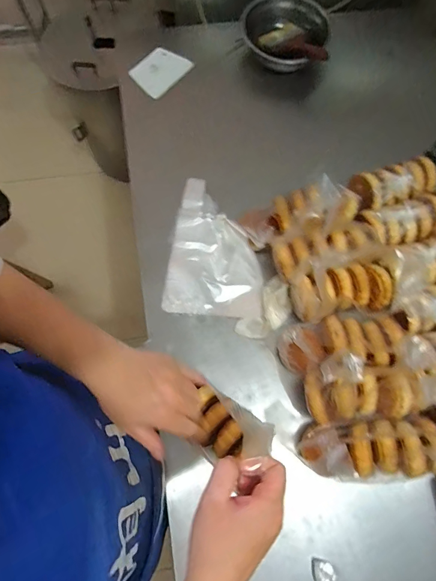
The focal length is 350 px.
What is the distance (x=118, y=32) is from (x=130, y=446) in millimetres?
1282

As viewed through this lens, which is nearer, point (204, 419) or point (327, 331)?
point (204, 419)

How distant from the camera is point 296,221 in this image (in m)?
0.540

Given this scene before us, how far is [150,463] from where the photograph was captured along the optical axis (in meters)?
0.444

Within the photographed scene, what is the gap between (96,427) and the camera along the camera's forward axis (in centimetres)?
35.3

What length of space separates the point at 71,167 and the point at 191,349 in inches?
55.76

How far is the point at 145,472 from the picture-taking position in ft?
1.388

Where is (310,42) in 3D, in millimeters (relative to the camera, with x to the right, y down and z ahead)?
(208, -561, 784)

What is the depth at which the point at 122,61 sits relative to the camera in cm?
115.8

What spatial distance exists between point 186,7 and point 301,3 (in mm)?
271

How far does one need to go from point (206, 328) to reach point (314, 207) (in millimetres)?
275

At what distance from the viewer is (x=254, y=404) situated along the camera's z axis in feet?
1.955

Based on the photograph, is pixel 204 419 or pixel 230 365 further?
pixel 230 365

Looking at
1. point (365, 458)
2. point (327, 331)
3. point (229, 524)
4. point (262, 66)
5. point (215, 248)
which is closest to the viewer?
point (229, 524)

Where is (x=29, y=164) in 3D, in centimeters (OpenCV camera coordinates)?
(-90.0, -60.4, 165.7)

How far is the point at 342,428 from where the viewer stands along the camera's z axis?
1.771 feet

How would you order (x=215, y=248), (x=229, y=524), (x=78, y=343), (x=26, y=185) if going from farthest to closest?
(x=26, y=185), (x=215, y=248), (x=78, y=343), (x=229, y=524)

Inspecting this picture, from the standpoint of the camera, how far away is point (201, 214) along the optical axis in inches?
27.16

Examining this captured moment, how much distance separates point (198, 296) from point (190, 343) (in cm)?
8.6

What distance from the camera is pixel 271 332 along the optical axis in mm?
616

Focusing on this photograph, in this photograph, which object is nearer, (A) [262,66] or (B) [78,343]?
(B) [78,343]

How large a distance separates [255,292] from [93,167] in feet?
4.417

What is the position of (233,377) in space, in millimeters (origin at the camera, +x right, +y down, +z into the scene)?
(27, 152, 607)
